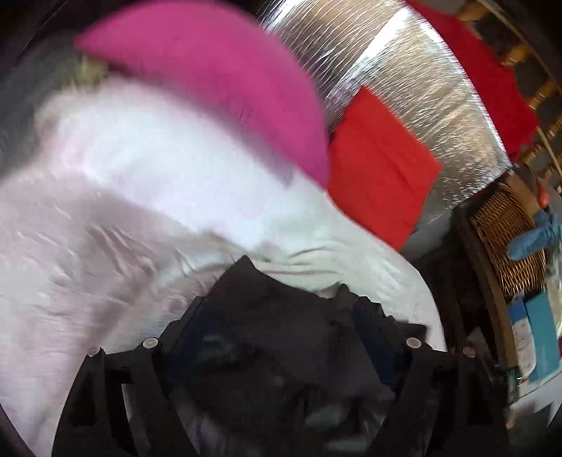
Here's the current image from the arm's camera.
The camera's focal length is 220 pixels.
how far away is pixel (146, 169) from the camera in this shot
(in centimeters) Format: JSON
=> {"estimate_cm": 20.6}
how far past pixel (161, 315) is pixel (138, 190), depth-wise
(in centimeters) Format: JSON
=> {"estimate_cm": 4.1}
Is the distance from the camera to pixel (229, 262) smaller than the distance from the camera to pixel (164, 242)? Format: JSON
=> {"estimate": false}
